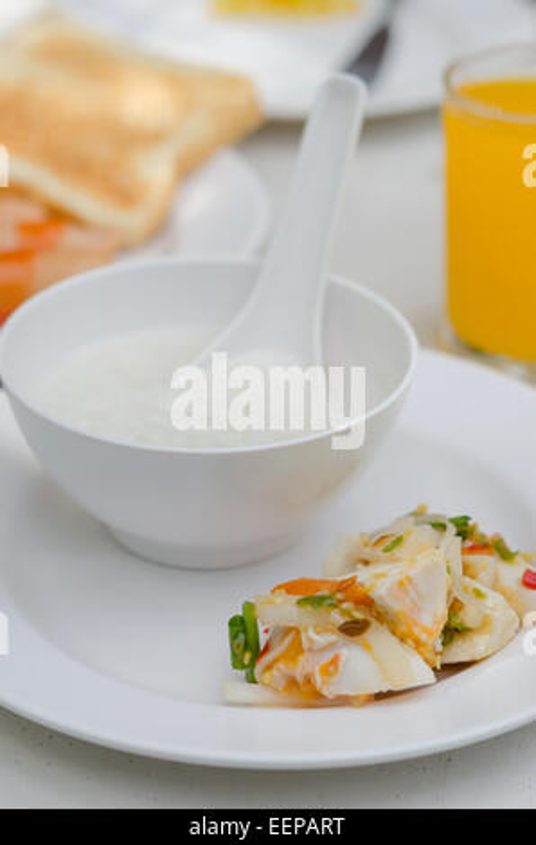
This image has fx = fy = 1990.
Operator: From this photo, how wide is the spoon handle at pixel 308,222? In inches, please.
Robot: 0.6 inches wide.
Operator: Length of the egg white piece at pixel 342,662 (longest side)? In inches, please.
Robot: 1.6 inches end to end.
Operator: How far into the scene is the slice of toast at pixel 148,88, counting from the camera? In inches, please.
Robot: It's roughly 33.3 inches from the lens.
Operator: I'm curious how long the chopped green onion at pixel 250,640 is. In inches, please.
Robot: Roughly 0.8 inches.
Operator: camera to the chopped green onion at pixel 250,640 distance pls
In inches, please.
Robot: Looks like 19.5 inches.
